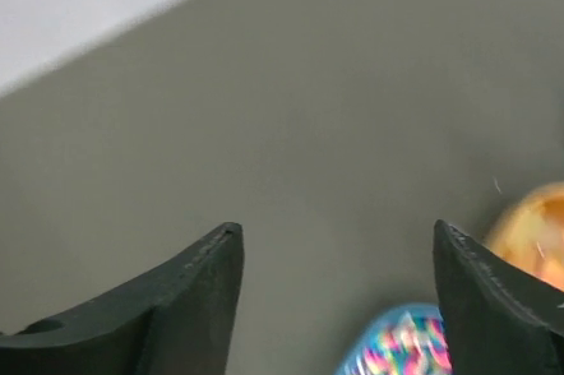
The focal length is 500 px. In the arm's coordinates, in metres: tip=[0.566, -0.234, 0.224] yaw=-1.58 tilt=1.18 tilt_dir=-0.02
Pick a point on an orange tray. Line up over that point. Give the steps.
Orange tray: pixel (563, 200)
Where the gripper would land: (333, 285)
Gap right in the image ≈ 0.146 m
Gap up in the image ≈ 0.049 m
Image right, in the arm's axes = (cos(yaw), sin(yaw)) = (cos(-1.58), sin(-1.58)) = (-0.009, -1.000)
Image up, in the arm's axes = (-sin(yaw), cos(yaw)) = (1.000, -0.009)
Move = gap right * image right + gap up * image up = 0.146 * (-0.009, -1.000) + 0.049 * (1.000, -0.009) = (0.048, -0.146) m
New position = tip + move = (0.566, -0.234) + (0.048, -0.146) = (0.614, -0.380) m
Distance to move = sqrt(0.048^2 + (-0.146)^2) = 0.154 m
Lined up before moving (within 0.02 m)? 0.154 >= 0.02, so no
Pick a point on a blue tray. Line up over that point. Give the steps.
Blue tray: pixel (421, 310)
Where the gripper would land: (333, 285)
Gap right in the image ≈ 0.054 m
Gap up in the image ≈ -0.017 m
Image right, in the arm's axes = (cos(yaw), sin(yaw)) = (cos(-1.58), sin(-1.58)) = (-0.009, -1.000)
Image up, in the arm's axes = (-sin(yaw), cos(yaw)) = (1.000, -0.009)
Move = gap right * image right + gap up * image up = 0.054 * (-0.009, -1.000) + (-0.017) * (1.000, -0.009) = (-0.017, -0.054) m
New position = tip + move = (0.566, -0.234) + (-0.017, -0.054) = (0.549, -0.288) m
Distance to move = sqrt((-0.017)^2 + (-0.054)^2) = 0.057 m
Lined up before moving (within 0.02 m)? 0.057 >= 0.02, so no
